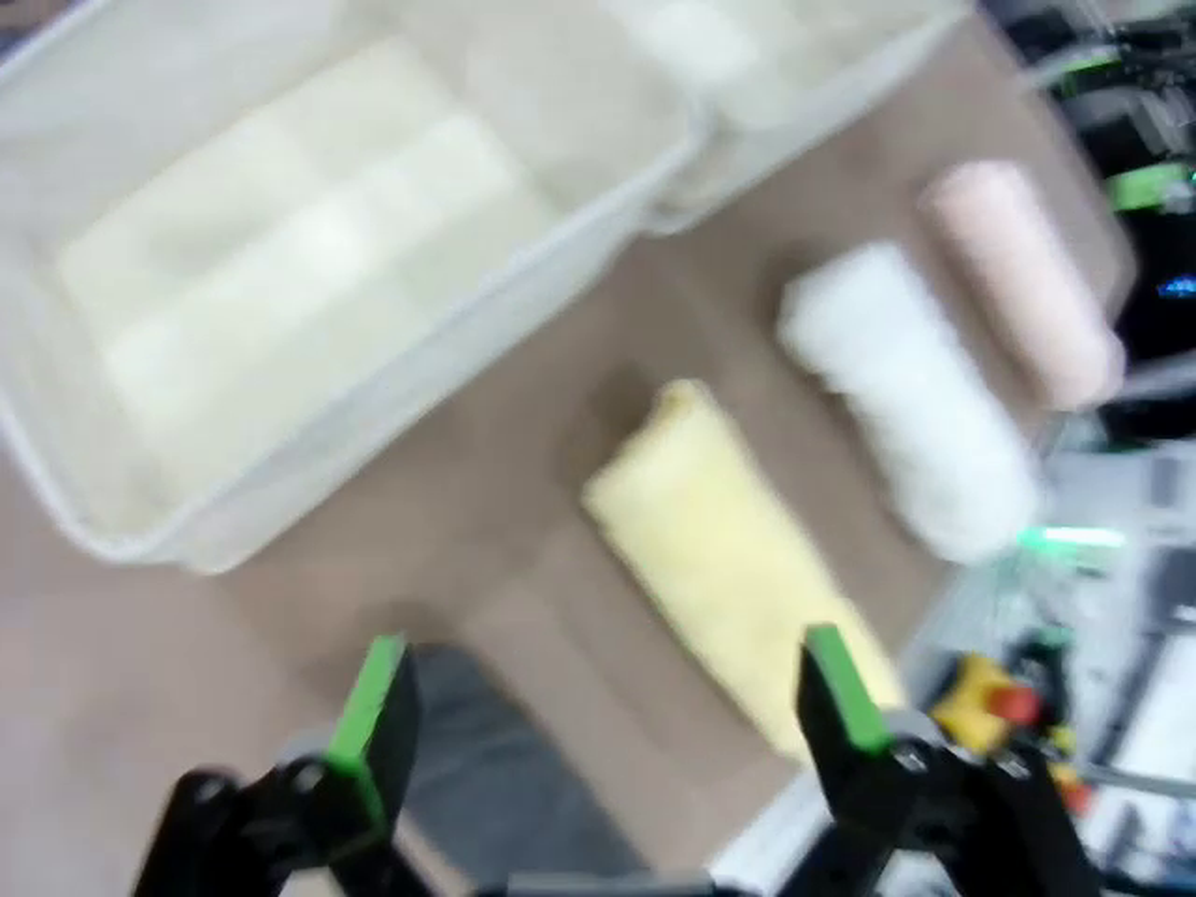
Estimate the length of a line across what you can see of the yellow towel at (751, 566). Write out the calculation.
Real span ≈ 8.7 cm
Edges: (666, 623), (805, 531)
Span in the image = √((805 − 666)² + (623 − 531)²) = 167 px
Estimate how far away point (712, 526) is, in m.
0.31
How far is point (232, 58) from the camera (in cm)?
27.1
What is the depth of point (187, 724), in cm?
27.9
